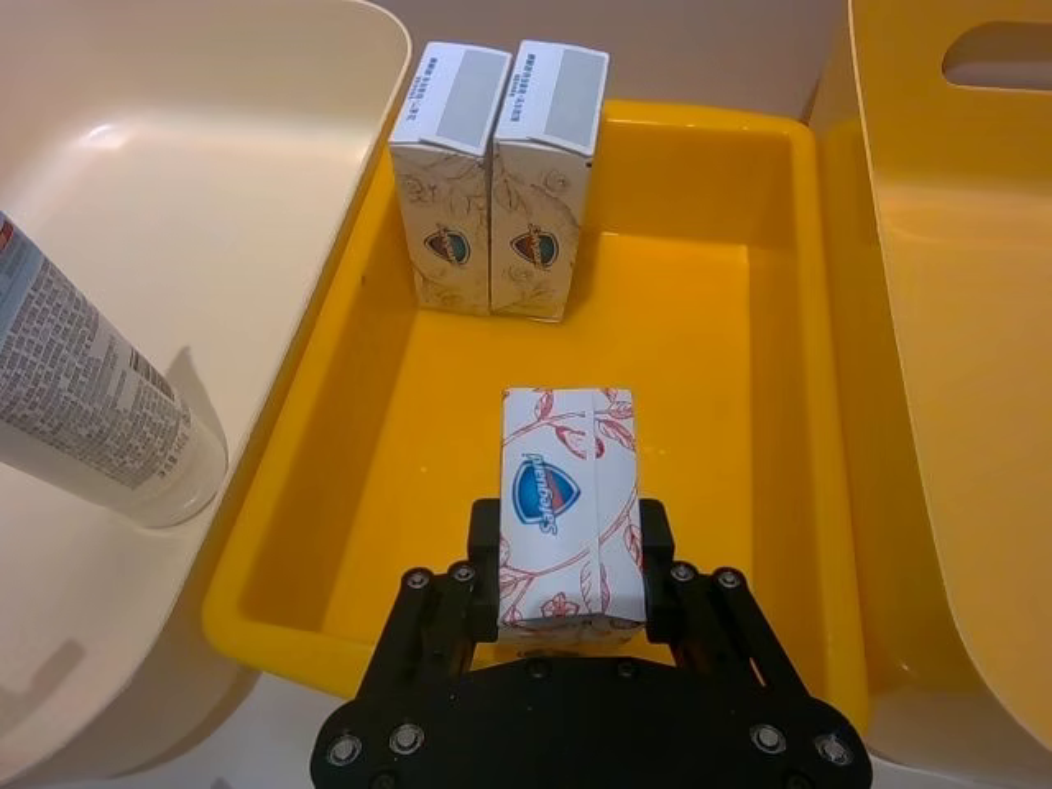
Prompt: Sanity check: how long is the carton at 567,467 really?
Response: 2.2 in.

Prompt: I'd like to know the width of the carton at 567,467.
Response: 1.3 in.

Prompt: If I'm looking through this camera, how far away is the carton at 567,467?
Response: 6.2 in.

